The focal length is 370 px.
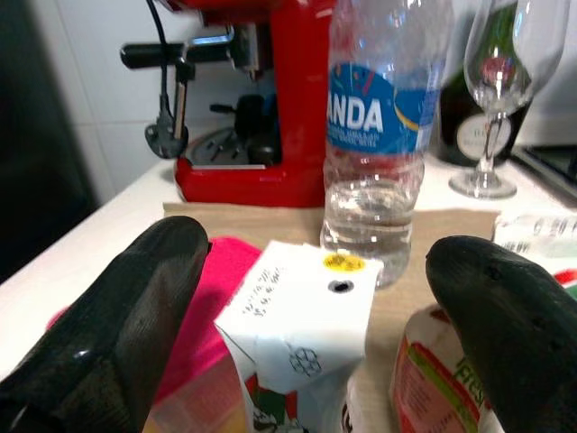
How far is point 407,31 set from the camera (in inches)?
6.86

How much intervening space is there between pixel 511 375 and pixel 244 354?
0.057m

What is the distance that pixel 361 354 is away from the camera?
3.38 inches

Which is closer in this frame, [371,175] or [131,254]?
[131,254]

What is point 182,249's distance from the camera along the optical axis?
85 millimetres

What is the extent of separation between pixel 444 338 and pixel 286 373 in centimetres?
6.3

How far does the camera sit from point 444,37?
18.0cm

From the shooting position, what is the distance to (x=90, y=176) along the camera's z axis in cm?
63.2

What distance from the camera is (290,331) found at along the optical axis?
0.295 ft

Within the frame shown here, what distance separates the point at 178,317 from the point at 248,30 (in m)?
0.345

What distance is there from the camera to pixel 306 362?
88 mm

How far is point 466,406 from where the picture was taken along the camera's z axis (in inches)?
4.40

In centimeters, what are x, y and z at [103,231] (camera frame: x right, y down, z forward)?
(-18.0, 1.7, 35.2)

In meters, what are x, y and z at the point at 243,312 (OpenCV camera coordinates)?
(-0.012, 0.026, 0.097)

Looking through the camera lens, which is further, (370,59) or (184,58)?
(184,58)

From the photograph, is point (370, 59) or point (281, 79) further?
point (281, 79)

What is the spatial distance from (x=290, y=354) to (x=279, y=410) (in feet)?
0.062

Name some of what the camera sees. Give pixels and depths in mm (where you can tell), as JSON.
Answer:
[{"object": "white carton", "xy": [297, 311], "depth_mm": 96}, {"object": "pink-lidded container", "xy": [203, 360], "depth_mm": 123}, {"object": "printed packet", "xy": [433, 398], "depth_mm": 127}, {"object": "water bottle", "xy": [384, 136]}]
